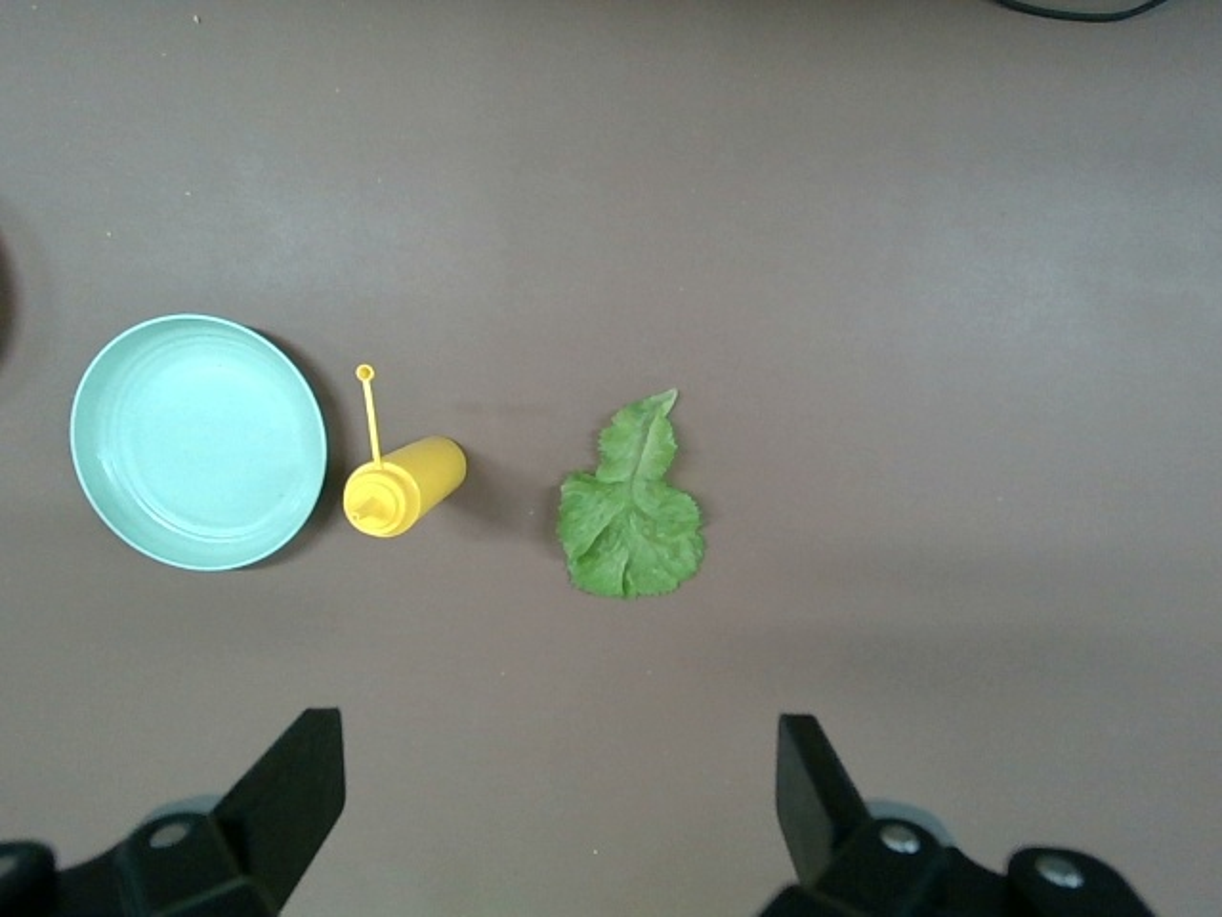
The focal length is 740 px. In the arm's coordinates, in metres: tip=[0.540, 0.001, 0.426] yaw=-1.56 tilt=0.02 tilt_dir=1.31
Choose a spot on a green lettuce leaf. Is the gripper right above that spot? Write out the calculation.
Green lettuce leaf: pixel (631, 505)
Where the gripper would land: (608, 479)
Error right in the image ≈ 0.018 m
Error up in the image ≈ -0.020 m
Image right, in the arm's axes = (cos(yaw), sin(yaw)) = (cos(-1.56), sin(-1.56)) = (0.011, -1.000)
Image up, in the arm's axes = (-sin(yaw), cos(yaw)) = (1.000, 0.011)
Move = error right × image right + error up × image up = 0.018 × (0.011, -1.000) + (-0.020) × (1.000, 0.011) = (-0.020, -0.018) m
Target = tip + move = (0.540, 0.001) + (-0.020, -0.018) = (0.520, -0.017) m
Length of the move = √((-0.020)² + (-0.018)²) = 0.027 m
Lined up (within 0.02 m)? 0.027 ≥ 0.02, so no
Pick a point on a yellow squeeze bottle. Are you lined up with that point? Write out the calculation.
Yellow squeeze bottle: pixel (405, 484)
Where the gripper would land: (608, 479)
Error right in the image ≈ -0.120 m
Error up in the image ≈ 0.016 m
Image right, in the arm's axes = (cos(yaw), sin(yaw)) = (cos(-1.56), sin(-1.56)) = (0.011, -1.000)
Image up, in the arm's axes = (-sin(yaw), cos(yaw)) = (1.000, 0.011)
Move = error right × image right + error up × image up = -0.120 × (0.011, -1.000) + 0.016 × (1.000, 0.011) = (0.015, 0.120) m
Target = tip + move = (0.540, 0.001) + (0.015, 0.120) = (0.555, 0.121) m
Length of the move = √(0.015² + 0.120²) = 0.121 m
Lined up (within 0.02 m)? 0.121 ≥ 0.02, so no
